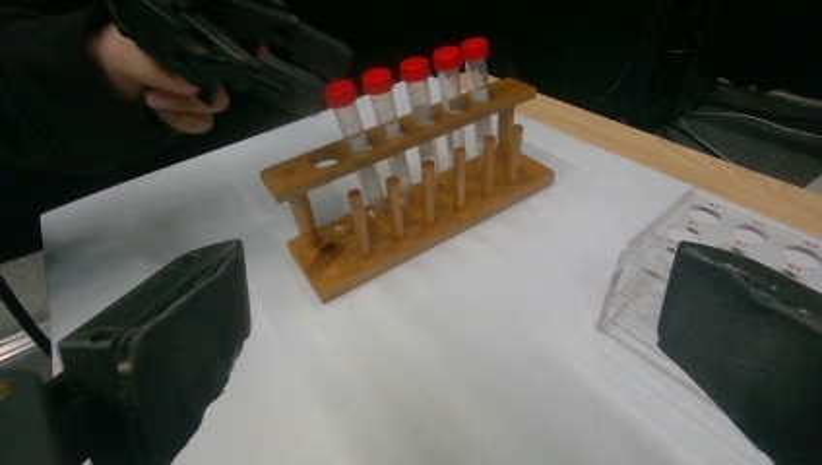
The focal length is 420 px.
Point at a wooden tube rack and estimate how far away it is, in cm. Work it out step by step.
Position in the image: (346, 250)
Opposite edges: (300, 233), (518, 147)
Size in pixels = sqrt((518 - 300)**2 + (233 - 147)**2) = 234 px
Real size ~ 19.3 cm
Depth = focal length * real size / size in pixels = 420 * 19.3 / 234 = 34.6 cm
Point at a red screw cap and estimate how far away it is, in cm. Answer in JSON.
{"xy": [379, 78], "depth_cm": 28.8}
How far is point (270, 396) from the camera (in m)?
0.259
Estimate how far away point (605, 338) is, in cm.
27.2
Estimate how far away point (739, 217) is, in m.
0.245
